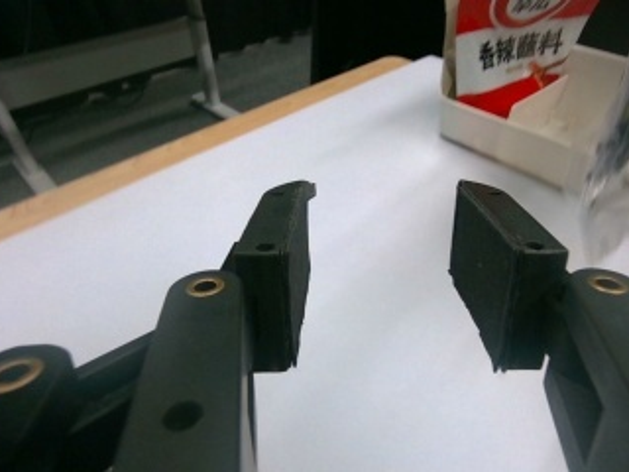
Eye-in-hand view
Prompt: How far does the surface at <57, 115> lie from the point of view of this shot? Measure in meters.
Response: 1.99 meters

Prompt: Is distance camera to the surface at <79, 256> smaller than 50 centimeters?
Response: yes

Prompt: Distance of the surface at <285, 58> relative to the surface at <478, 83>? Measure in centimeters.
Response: 226 centimeters

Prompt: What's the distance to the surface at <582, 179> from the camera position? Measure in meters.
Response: 0.37 meters

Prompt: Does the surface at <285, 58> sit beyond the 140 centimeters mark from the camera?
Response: yes

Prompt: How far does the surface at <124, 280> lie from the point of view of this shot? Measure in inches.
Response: 13 inches

